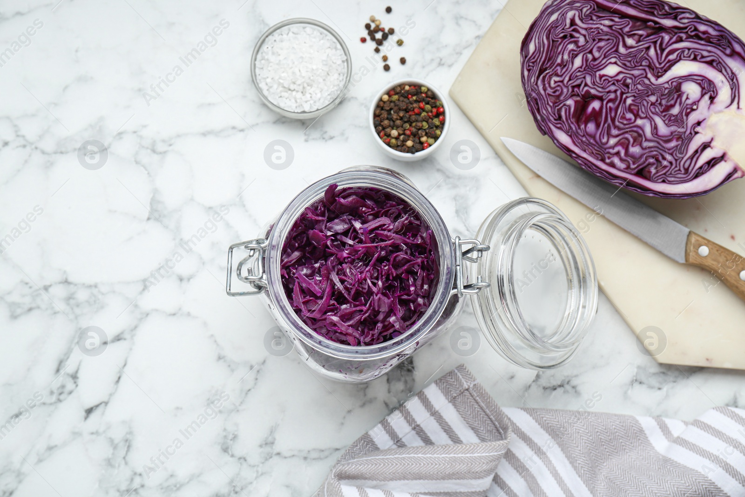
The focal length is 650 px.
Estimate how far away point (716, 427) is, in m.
0.419
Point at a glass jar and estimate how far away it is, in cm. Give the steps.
Position in the image: (456, 282)
Opposite edges: (229, 279), (596, 285)
Span in the image = √((596 − 229)² + (285 − 279)²) = 367 px
True span ≈ 20.8 cm
Depth = focal length × true span / span in the image = 650 × 20.8 / 367 = 36.8 cm
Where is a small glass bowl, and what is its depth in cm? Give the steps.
Position in the image: (303, 113)
Opposite edges: (285, 20), (316, 116)
Span in the image = √((316 − 285)² + (116 − 20)²) = 101 px
True span ≈ 6.6 cm
Depth = focal length × true span / span in the image = 650 × 6.6 / 101 = 42.5 cm
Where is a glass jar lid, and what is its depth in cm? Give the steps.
Position in the image: (535, 284)
Opposite edges: (526, 197), (542, 369)
Span in the image = √((542 − 526)² + (369 − 197)²) = 173 px
True span ≈ 10.4 cm
Depth = focal length × true span / span in the image = 650 × 10.4 / 173 = 39.1 cm
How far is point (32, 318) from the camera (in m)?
0.435
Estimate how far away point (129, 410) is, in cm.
43.0
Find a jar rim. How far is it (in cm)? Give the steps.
Position in the image: (389, 186)
Opposite edges: (336, 356), (387, 168)
Span in the image = √((387 − 336)² + (356 − 168)²) = 195 px
True span ≈ 9.8 cm
Depth = focal length × true span / span in the image = 650 × 9.8 / 195 = 32.7 cm
